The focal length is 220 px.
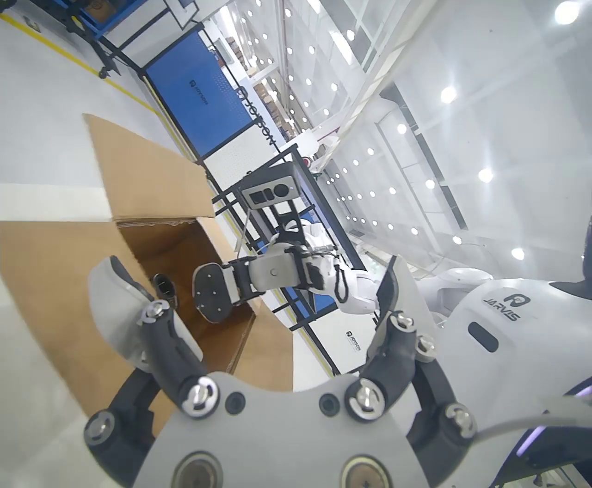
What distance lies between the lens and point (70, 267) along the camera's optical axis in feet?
0.52

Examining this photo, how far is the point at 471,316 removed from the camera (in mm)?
383

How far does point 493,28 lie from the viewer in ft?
8.21

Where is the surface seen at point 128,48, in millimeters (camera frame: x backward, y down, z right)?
(-2488, -2452, -1902)

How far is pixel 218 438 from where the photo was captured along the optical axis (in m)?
0.05

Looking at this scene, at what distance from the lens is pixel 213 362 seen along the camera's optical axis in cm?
32.4

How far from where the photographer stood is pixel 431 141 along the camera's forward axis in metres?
4.47

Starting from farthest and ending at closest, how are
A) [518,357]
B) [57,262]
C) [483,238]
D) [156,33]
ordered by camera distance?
[483,238]
[156,33]
[518,357]
[57,262]

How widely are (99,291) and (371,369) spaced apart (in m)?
0.09

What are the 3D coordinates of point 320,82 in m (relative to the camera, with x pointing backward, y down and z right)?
(-5.366, -4.118, 0.926)

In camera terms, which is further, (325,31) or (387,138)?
(387,138)

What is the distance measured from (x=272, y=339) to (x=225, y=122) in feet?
10.65

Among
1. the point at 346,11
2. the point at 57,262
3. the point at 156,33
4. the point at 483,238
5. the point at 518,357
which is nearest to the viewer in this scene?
the point at 57,262

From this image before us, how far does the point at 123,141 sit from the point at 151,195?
0.07m

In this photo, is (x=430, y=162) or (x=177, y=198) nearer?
(x=177, y=198)

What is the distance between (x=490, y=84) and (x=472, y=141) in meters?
0.97

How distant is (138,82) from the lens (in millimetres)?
2762

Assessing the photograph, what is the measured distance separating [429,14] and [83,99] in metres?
4.76

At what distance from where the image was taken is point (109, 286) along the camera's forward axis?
0.08m

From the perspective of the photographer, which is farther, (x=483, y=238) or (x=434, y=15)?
(x=483, y=238)

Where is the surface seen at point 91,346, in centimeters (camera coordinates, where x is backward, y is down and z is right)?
(-14.4, 6.8, -13.1)

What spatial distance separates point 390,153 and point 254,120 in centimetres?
385.7

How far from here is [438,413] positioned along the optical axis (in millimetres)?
61
